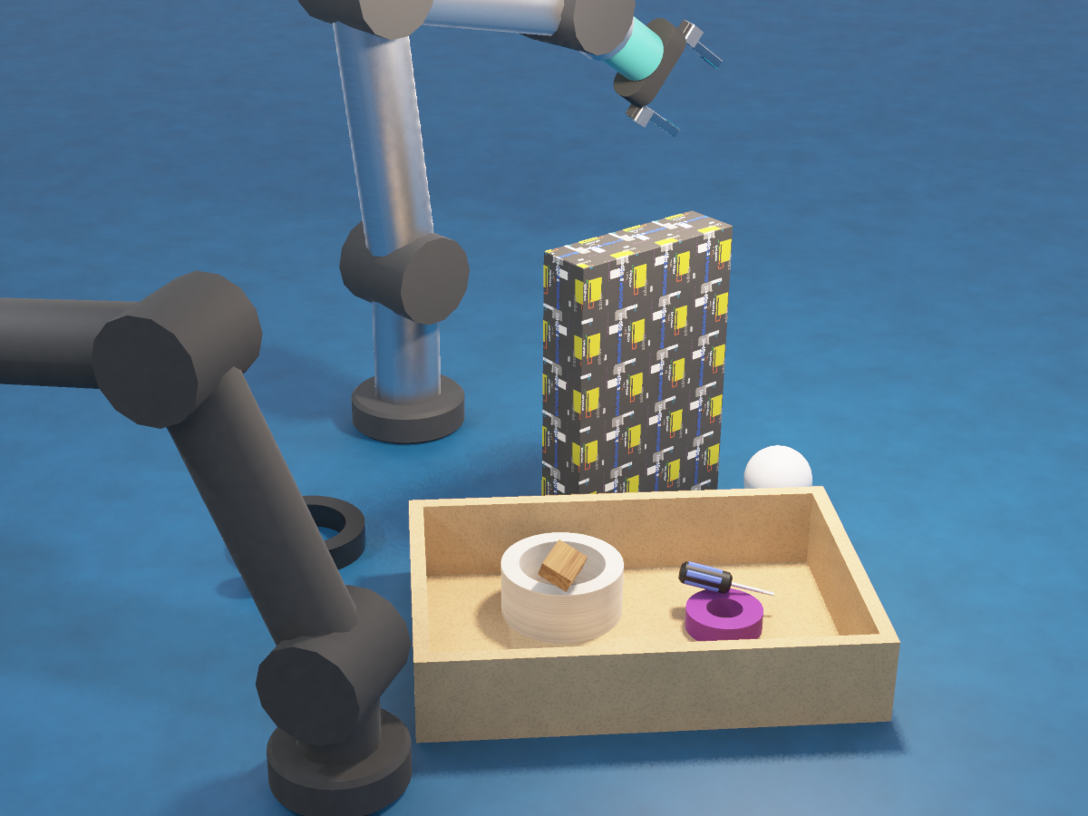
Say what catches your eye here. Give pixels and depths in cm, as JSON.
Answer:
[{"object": "box", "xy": [636, 358], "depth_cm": 158.0}]

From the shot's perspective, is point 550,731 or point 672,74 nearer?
point 550,731

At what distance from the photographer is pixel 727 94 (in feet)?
10.13

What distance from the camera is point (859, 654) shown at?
133.9 centimetres

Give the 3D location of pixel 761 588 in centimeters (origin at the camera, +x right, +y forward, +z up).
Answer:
(19.6, 154.5, -16.4)

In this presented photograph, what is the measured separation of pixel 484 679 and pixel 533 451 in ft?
1.66

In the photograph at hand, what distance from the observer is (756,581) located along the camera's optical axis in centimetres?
155.6

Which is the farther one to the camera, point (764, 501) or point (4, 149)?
point (4, 149)

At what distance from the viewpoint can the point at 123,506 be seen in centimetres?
168.1

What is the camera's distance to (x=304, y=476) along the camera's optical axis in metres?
1.74

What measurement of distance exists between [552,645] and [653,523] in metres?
0.17

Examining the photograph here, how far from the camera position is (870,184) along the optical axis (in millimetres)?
2622

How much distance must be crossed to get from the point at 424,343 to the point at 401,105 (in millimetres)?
259

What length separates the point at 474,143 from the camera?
280.1 cm

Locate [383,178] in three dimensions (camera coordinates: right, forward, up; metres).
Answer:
(-0.159, 1.694, 0.228)

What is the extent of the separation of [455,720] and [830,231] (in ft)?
4.23

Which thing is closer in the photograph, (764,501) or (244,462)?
(244,462)

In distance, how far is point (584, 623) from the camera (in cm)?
145.8
